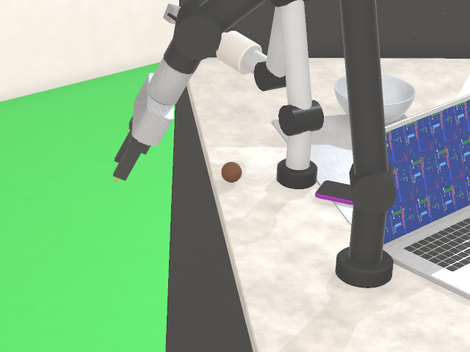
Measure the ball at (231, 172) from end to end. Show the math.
Real size ≈ 3.8 cm
Edges: (231, 162), (231, 182)
Size in pixels = 182 - 162 = 20 px
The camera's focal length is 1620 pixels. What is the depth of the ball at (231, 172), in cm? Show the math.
Depth = focal length * real size / size in pixels = 1620 * 3.8 / 20 = 307.8 cm
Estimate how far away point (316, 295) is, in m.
2.753
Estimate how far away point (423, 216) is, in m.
2.961
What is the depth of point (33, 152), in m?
5.302
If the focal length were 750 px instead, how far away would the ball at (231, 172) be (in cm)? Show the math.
Depth = focal length * real size / size in pixels = 750 * 3.8 / 20 = 142.5 cm
